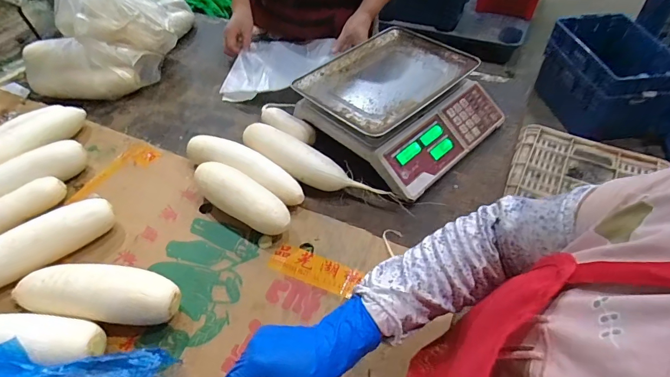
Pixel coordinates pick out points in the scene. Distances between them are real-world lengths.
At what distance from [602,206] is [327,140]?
0.524 meters

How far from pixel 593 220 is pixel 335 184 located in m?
0.452

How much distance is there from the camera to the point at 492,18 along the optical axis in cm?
250.8

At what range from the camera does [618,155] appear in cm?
109.5

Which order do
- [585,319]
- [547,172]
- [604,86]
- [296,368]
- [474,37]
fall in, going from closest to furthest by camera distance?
[585,319] < [296,368] < [547,172] < [604,86] < [474,37]

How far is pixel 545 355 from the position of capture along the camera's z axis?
244 millimetres

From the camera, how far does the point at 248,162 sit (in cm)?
68.6

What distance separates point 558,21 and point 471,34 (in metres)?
0.470

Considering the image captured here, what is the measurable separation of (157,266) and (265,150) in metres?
0.270

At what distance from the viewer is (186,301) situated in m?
0.569

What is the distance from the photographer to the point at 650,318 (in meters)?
0.209

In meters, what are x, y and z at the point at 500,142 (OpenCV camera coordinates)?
(0.336, -0.093, 0.796)

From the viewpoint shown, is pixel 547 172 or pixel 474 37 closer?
pixel 547 172

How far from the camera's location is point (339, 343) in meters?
0.351

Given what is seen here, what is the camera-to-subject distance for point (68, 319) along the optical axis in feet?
1.665

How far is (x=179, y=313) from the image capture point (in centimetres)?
55.9

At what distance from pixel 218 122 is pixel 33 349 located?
53.0 centimetres

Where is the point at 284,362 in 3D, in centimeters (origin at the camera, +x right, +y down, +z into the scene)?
(-4.3, 14.8, 33.4)

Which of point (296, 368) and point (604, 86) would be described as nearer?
point (296, 368)

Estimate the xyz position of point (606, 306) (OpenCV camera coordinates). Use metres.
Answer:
(0.160, 0.069, 0.230)

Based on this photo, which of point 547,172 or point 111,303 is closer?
point 111,303

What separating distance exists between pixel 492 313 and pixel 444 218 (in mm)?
370

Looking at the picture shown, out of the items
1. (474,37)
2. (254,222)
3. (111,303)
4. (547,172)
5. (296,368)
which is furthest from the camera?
(474,37)
